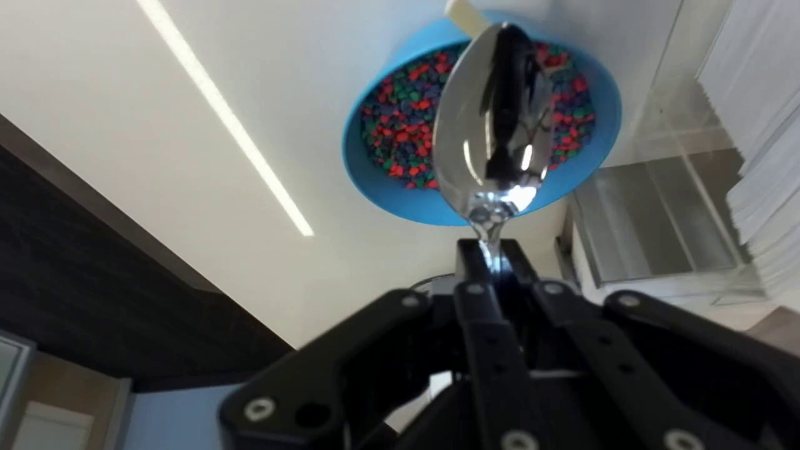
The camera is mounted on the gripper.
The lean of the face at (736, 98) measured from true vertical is 4 degrees.
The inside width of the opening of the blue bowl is 164 mm.
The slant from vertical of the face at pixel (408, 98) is 67 degrees.
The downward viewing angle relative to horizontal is 33 degrees.
